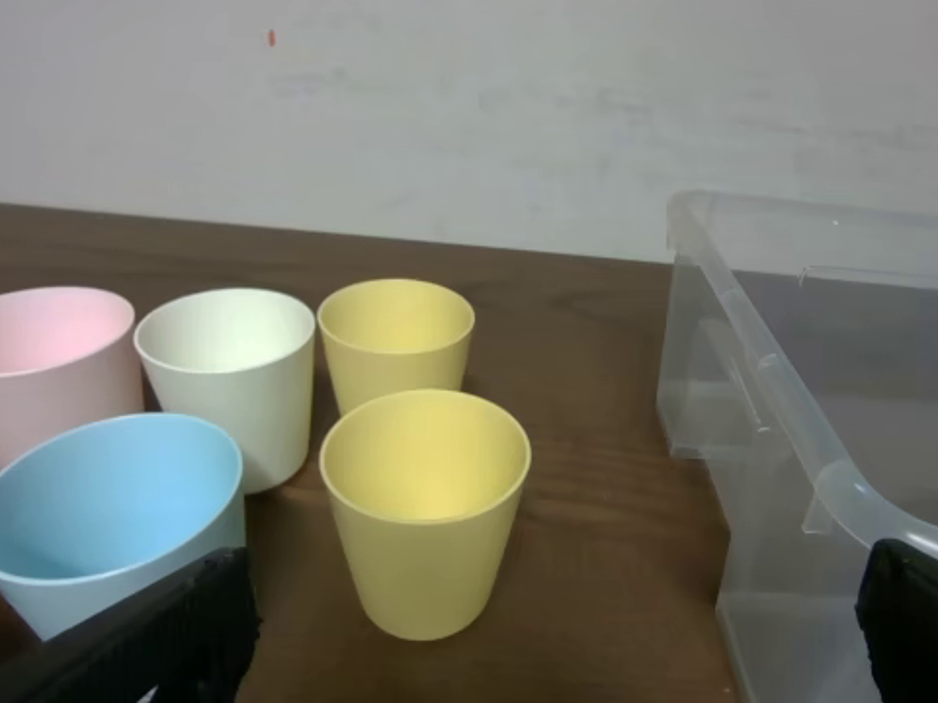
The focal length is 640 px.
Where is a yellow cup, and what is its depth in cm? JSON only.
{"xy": [426, 455], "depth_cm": 27.3}
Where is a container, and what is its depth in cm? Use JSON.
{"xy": [913, 377], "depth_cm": 44.5}
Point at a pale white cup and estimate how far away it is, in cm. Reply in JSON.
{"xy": [225, 340], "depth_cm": 32.5}
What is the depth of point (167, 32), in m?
0.504
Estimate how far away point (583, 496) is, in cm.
34.3
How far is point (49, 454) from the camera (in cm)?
21.9
